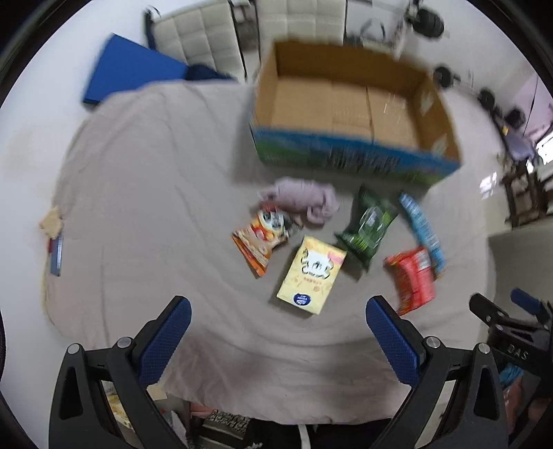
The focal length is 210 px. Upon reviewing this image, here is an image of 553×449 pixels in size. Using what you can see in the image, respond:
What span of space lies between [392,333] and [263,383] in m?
0.260

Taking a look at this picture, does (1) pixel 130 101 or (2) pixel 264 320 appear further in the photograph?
(1) pixel 130 101

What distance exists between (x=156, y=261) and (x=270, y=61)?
1.265 ft

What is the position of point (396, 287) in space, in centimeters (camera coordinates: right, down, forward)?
(17.9, 8.1, 28.3)

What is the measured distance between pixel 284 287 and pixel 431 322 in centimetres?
25.6

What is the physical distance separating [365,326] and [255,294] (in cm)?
16.6

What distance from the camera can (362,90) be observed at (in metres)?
0.353

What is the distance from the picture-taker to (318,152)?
270mm

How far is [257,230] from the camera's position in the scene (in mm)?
277

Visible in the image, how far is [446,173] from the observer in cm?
24.4

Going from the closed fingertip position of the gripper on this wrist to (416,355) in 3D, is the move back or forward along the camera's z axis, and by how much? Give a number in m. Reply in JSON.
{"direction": "back", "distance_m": 0.072}

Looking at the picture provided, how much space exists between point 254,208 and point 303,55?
326mm

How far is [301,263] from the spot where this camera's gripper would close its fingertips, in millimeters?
130

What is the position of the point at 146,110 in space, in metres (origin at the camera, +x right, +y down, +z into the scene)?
(-0.305, -0.285, 0.361)

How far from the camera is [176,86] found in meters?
0.369

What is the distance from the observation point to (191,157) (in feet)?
1.074

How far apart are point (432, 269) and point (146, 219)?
0.486 meters

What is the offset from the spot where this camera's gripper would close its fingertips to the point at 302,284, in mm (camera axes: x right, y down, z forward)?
(29, 26, 122)

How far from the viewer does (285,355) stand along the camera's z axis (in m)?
0.264

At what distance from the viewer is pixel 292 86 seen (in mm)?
356

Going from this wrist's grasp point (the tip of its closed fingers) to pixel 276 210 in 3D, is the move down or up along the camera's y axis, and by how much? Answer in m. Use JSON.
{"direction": "up", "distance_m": 0.066}

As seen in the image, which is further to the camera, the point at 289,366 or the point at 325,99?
the point at 325,99

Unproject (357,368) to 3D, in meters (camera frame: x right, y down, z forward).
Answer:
(0.118, 0.202, 0.258)

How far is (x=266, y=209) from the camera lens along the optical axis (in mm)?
282
